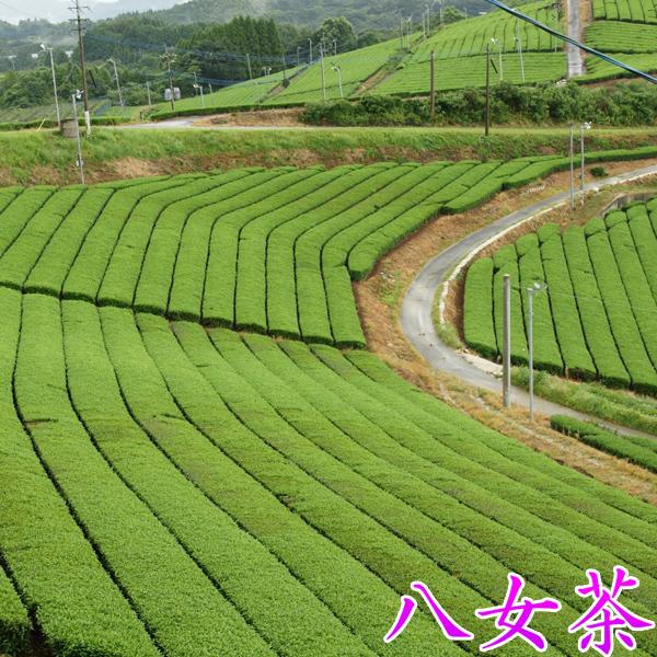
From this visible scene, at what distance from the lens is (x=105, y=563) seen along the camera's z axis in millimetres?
20141

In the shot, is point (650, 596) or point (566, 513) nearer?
point (650, 596)

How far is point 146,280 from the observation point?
49312mm

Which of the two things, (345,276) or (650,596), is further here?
(345,276)

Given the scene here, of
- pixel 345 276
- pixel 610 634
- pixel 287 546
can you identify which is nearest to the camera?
pixel 610 634

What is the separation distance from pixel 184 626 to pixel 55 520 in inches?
200

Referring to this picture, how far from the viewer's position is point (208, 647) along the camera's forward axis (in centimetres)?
1711

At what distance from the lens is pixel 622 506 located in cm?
2953

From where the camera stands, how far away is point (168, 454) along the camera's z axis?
27891 mm

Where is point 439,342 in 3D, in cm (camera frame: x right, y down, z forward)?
(606, 75, 5175)

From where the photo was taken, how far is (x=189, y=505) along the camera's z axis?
77.2 ft

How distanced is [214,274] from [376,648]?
1434 inches

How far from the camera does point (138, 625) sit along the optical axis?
17.5 metres

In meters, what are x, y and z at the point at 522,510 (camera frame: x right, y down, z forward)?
(5.51, 5.17, 26.92)

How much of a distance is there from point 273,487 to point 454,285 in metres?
36.6

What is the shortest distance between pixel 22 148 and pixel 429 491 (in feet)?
164

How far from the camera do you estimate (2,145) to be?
6662 cm

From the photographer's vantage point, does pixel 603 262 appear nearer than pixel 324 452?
No

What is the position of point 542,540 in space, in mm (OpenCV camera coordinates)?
(5559, 5502, 24641)

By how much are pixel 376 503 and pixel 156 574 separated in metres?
7.96

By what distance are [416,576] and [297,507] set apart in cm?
463

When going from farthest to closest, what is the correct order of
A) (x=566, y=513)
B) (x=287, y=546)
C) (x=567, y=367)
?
(x=567, y=367) → (x=566, y=513) → (x=287, y=546)

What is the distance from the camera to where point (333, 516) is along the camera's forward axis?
2427cm
